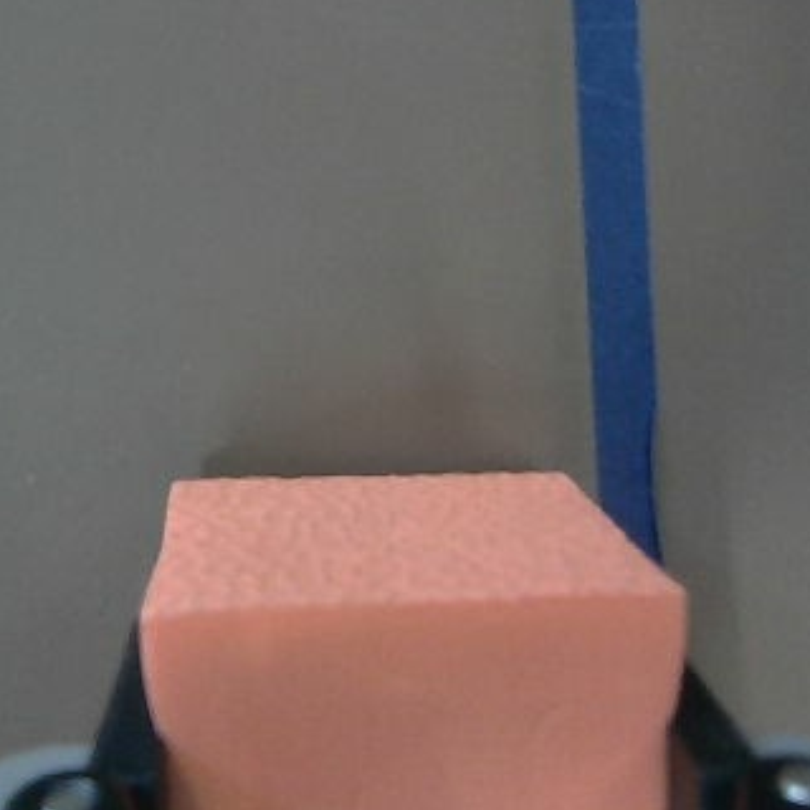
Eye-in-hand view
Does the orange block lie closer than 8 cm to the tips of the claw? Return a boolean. true
